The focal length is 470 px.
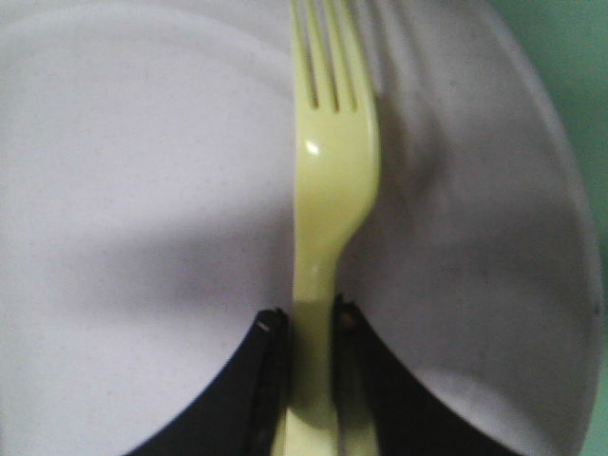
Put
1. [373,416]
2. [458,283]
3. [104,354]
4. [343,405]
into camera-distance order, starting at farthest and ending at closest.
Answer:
1. [104,354]
2. [458,283]
3. [343,405]
4. [373,416]

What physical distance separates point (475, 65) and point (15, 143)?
122 millimetres

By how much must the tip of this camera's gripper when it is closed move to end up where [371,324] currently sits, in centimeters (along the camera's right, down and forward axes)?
(1.6, -0.3, 1.1)

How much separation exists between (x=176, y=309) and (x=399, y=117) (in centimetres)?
8.3

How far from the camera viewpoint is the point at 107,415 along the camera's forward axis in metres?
0.15

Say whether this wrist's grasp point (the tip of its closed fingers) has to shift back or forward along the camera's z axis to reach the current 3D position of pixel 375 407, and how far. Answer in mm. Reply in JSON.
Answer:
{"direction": "back", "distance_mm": 45}

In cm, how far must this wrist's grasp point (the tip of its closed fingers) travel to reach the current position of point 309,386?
1.0

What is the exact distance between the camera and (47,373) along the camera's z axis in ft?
0.48

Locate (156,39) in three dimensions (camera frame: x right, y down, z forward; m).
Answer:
(-0.038, -0.046, 0.122)

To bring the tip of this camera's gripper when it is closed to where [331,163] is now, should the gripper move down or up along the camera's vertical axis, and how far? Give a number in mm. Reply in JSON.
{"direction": "up", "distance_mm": 45}

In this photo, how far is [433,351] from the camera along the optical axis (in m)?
0.13

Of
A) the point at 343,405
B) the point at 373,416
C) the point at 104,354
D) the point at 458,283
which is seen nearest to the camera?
the point at 373,416

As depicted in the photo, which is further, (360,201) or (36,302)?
(36,302)

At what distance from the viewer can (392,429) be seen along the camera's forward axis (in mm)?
66

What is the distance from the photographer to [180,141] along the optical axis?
127 mm

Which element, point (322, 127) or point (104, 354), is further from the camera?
point (104, 354)

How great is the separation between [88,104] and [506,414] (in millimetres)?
135

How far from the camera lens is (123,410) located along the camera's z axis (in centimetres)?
14.7

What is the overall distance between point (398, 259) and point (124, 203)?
7.7cm

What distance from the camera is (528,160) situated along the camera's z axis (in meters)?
0.10

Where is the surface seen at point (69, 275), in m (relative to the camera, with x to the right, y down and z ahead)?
(-0.068, 0.017, 0.138)

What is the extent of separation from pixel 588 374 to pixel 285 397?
0.07 metres

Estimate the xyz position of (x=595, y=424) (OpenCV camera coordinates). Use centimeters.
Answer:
(8.5, 6.0, 13.6)

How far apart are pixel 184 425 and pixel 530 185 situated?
0.273 ft

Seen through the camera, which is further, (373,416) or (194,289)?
(194,289)

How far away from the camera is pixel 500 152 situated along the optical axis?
105mm

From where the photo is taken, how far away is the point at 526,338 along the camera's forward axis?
0.11m
